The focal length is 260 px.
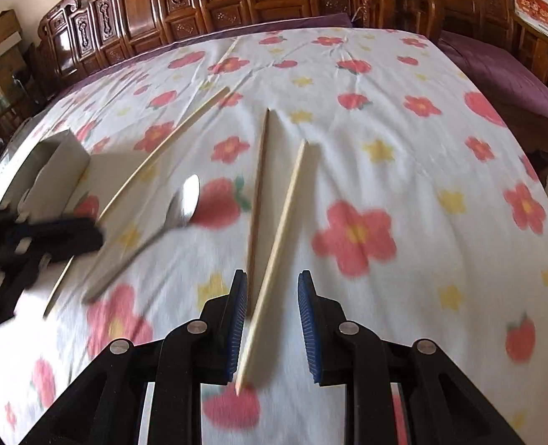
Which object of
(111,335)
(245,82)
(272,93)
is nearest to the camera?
(111,335)

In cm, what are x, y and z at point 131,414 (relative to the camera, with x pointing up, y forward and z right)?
(-5.2, 4.6, -3.8)

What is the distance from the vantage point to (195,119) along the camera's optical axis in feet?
0.881

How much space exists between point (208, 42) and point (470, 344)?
2.117 feet

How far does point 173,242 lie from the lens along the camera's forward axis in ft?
0.595

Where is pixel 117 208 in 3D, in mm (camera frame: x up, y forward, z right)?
(13, 213, -149)

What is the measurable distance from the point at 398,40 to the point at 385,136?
1.073 ft

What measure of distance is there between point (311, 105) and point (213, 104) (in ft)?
0.387

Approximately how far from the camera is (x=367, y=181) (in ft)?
0.603

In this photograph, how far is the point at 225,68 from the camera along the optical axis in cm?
34.2

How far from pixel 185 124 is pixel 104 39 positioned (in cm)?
143.0

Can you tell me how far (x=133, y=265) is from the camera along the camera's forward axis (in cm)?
17.6

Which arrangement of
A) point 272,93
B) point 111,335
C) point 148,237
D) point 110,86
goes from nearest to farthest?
point 111,335 → point 148,237 → point 272,93 → point 110,86

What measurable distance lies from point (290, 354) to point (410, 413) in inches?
3.35

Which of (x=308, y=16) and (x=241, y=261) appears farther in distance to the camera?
(x=308, y=16)

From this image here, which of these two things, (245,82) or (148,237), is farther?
(245,82)

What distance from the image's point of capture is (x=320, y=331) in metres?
0.080

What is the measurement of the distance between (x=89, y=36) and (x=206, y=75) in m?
1.443

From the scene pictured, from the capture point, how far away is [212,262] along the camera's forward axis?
6.61 inches

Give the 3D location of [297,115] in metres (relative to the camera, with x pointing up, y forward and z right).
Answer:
(0.106, 0.240, 0.023)

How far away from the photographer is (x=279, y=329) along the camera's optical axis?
13.8 cm

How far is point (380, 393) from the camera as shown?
0.052 meters
